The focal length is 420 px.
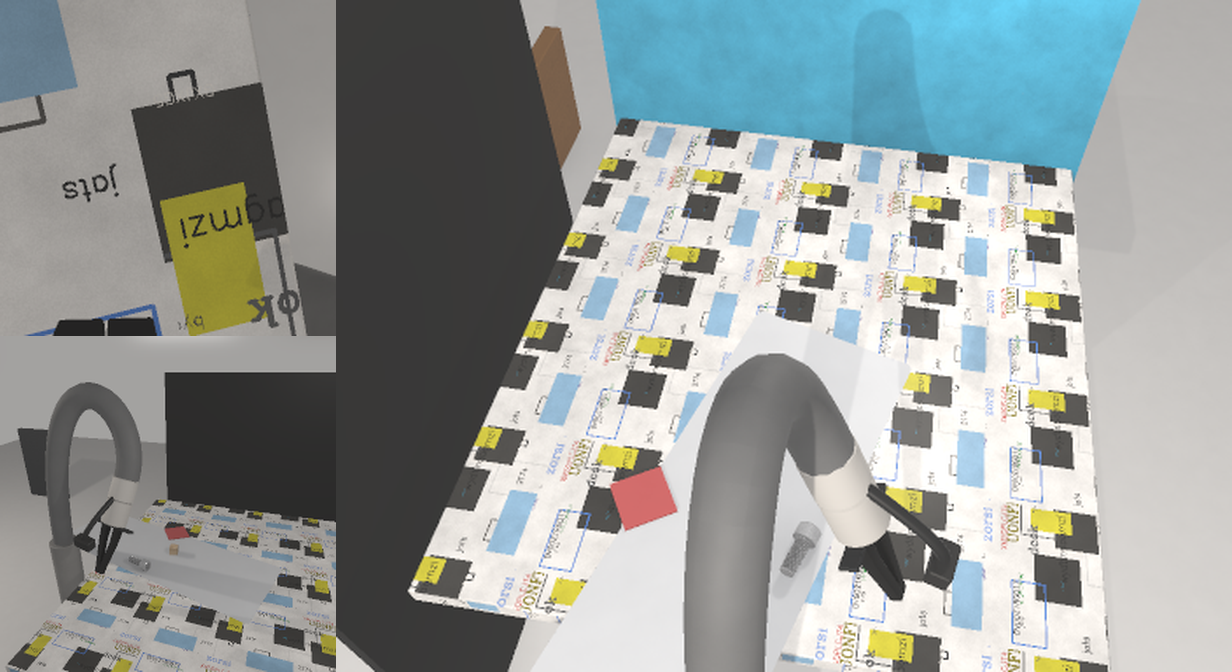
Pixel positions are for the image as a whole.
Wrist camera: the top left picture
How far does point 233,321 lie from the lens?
149 mm

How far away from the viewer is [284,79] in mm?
1115

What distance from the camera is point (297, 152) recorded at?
1.106 metres

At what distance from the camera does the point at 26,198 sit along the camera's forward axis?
14.2 centimetres

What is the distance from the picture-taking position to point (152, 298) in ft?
0.476

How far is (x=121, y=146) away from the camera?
14.8cm
